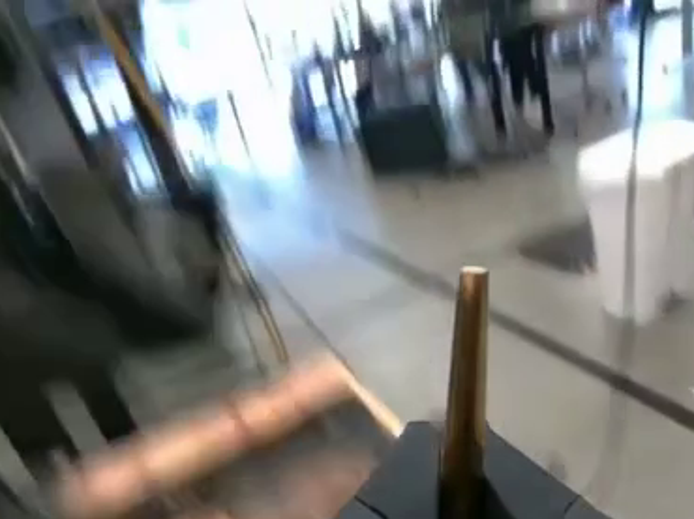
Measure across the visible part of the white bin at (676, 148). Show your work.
Real size ≈ 59.9 cm
Opposite edges: (640, 132), (671, 294)
Apparent size = √((671 − 640)² + (294 − 132)²) = 165 px
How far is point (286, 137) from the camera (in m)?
5.23
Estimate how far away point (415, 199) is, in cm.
428.9
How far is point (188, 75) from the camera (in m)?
4.86
